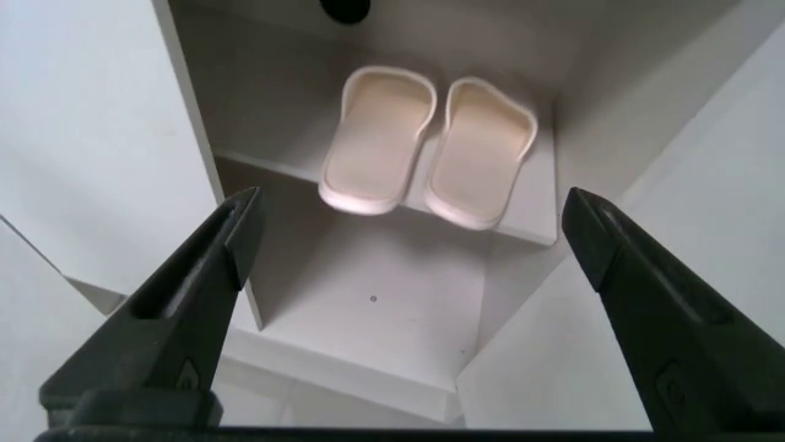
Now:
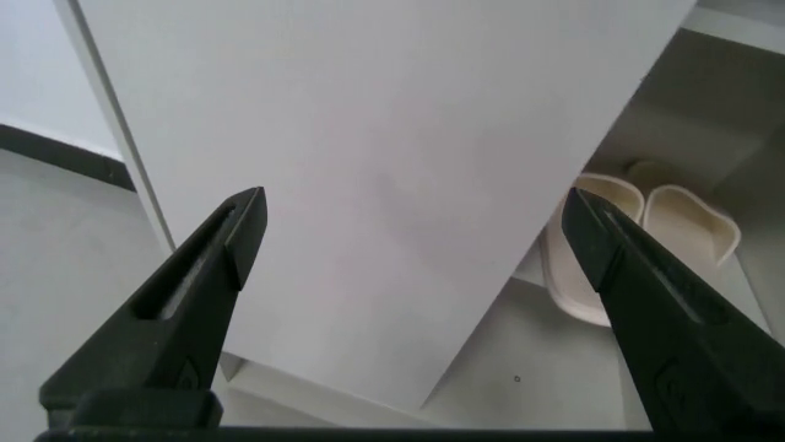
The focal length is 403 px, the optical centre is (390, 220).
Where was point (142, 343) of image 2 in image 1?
on the gripper
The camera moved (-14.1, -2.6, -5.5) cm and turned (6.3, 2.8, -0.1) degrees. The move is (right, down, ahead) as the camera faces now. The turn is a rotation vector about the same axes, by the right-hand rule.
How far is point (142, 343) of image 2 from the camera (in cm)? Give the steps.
In image 1: it moves with the camera, so can't triangulate
Depth ≈ 6.7 cm
